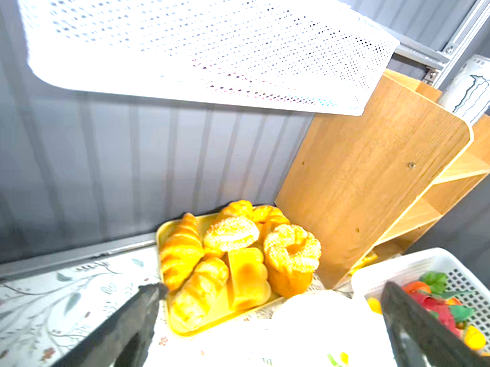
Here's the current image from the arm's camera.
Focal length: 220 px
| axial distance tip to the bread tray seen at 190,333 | 154 mm |
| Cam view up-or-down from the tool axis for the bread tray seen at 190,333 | down |
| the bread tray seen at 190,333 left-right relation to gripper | left |
